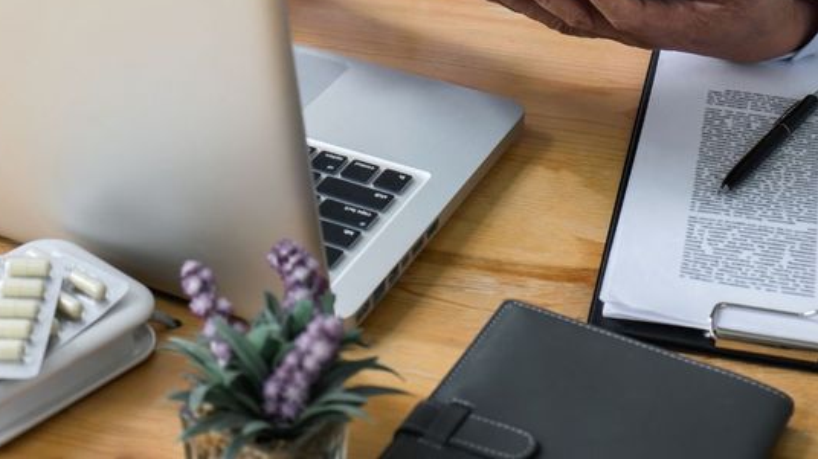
* **distance from camera to the keyboard key near x=356, y=194 (centimeters):** 97.1
* **the spot at x=386, y=185 distance from lens (centimeters):** 98.0
* **measured depth of the spot at x=612, y=170 (centimeters):** 103.0
* **true distance the spot at x=386, y=185 to the spot at x=612, y=170 (centimeters):** 12.1
* **the spot at x=519, y=156 depth estimate (centimeters):** 104.1
* **the spot at x=244, y=6 depth (centimeters):** 80.2
